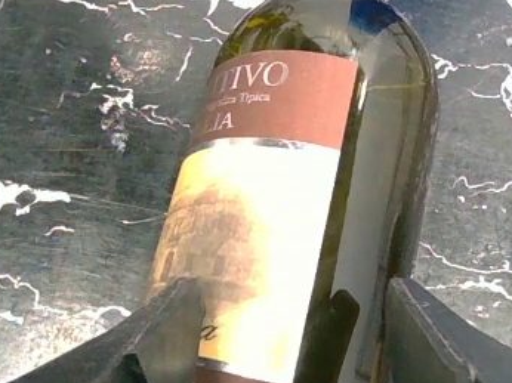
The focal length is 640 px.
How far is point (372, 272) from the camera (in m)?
0.161
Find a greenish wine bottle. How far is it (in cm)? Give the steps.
Location: (293, 219)
Opposite edges: (176, 182), (419, 224)
Span in pixels = √((419 - 176)² + (224 - 182)²) = 247 px
Physical span ≈ 6.6 cm
Distance = focal length · physical span / span in pixels = 640 · 6.6 / 247 = 17.1 cm
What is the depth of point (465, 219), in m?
0.244
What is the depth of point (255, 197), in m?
0.160
